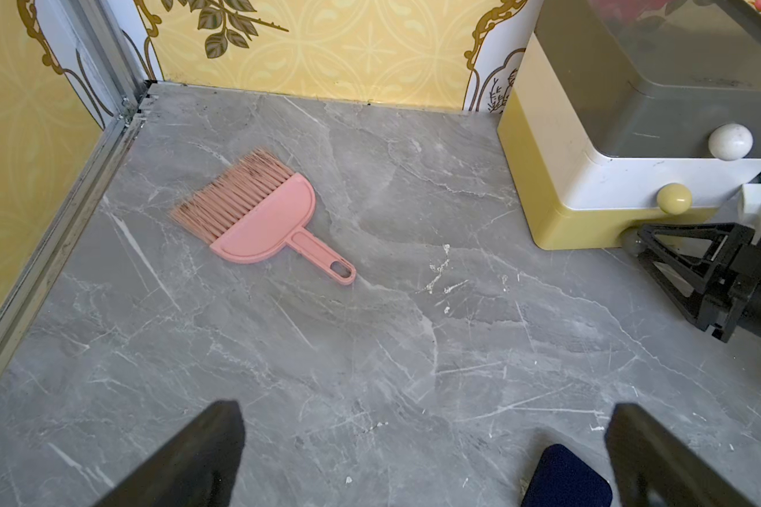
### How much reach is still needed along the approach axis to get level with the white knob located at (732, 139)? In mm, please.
234 mm

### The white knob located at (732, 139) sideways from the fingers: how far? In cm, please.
Right 25.1 cm

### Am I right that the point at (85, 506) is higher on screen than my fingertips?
No

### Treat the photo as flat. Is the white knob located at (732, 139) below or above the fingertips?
Above

